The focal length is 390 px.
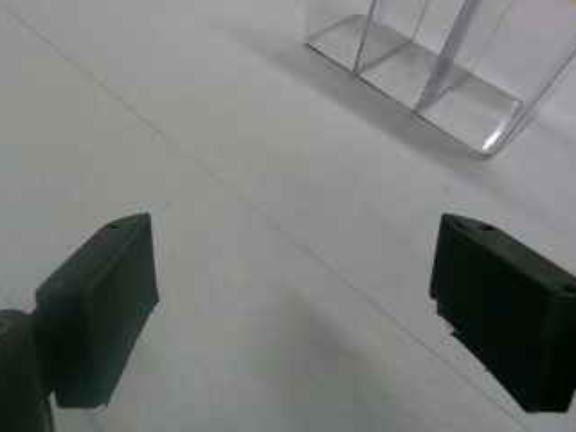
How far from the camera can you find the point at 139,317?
84mm

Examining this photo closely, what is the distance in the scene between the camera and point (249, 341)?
0.451 ft

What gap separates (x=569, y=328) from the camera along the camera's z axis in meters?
0.07

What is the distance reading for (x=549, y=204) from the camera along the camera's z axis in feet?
0.63

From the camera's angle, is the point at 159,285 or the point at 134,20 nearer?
the point at 159,285

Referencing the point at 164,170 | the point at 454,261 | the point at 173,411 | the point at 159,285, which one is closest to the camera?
the point at 454,261

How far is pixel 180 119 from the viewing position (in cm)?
19.4

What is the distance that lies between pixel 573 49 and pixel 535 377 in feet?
0.46

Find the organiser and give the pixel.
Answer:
(438, 67)

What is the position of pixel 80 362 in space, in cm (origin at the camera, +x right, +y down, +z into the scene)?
(-3.5, 2.5, 6.3)

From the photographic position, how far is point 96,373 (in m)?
0.06

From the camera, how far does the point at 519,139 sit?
214mm

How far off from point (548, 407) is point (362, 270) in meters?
0.09

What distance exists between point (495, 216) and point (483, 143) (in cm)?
4.6

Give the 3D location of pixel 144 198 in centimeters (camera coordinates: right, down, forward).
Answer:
(-6.2, -0.7, 16.6)

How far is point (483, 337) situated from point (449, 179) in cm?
12.1

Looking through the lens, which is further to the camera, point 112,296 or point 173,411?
point 173,411

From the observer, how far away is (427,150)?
201 millimetres
